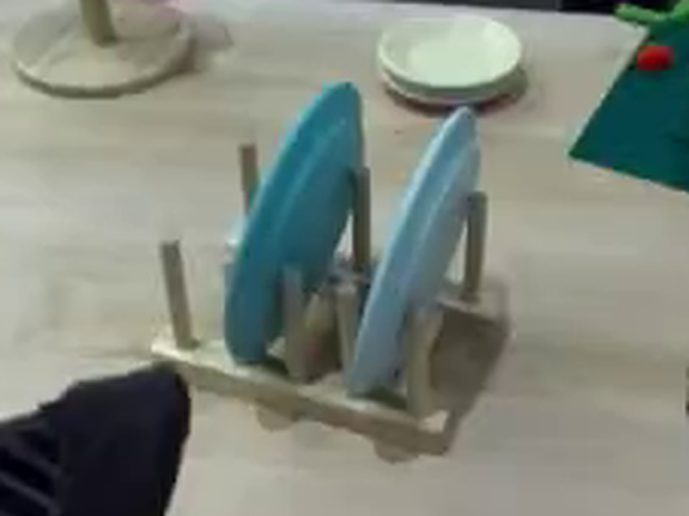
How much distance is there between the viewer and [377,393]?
434 mm

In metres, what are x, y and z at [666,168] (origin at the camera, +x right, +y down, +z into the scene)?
(0.165, -0.046, 0.559)

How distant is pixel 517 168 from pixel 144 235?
189 millimetres

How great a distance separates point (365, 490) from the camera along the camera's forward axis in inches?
16.49

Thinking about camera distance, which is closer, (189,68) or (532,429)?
(532,429)

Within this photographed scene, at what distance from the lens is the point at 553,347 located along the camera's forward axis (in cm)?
47.1

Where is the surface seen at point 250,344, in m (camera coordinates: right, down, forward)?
(-0.034, 0.033, 0.417)

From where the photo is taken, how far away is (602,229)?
52.8cm

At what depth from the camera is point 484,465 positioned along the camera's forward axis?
42.5 cm

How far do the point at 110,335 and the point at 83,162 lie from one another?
0.420ft

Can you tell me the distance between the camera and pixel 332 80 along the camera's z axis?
632 millimetres

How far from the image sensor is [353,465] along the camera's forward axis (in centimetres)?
42.8

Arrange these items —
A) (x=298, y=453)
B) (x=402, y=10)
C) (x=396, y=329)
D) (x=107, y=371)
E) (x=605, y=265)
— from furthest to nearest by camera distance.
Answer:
1. (x=402, y=10)
2. (x=605, y=265)
3. (x=107, y=371)
4. (x=298, y=453)
5. (x=396, y=329)

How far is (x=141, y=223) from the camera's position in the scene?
0.541m

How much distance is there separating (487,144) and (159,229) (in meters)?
0.174

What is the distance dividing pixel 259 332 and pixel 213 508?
0.224ft

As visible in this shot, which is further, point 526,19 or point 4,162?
point 526,19
